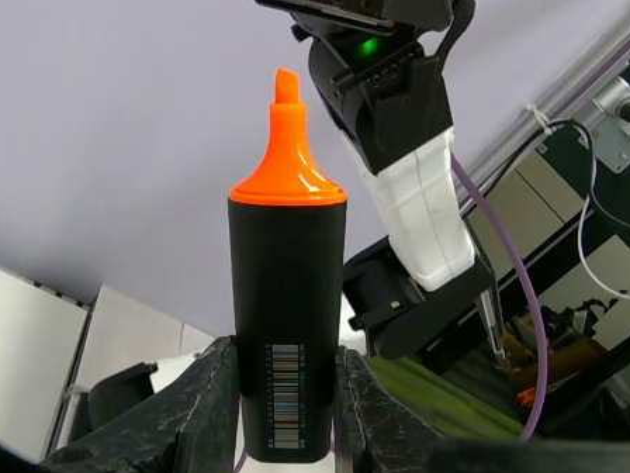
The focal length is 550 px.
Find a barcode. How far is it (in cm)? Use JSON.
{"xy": [286, 354], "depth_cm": 13.9}
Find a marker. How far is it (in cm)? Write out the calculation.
Location: (286, 211)
Opposite edges: (232, 263), (341, 269)
Apparent span = √((341 - 232)² + (269 - 263)²) = 109 px
Physical span ≈ 2.6 cm
Distance from the camera = focal length × physical span / apparent span = 550 × 2.6 / 109 = 13.1 cm
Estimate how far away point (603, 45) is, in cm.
63.4
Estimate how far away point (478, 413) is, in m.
3.72
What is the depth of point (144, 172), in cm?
67.6
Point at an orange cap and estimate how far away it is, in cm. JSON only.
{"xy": [288, 178], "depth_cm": 12.2}
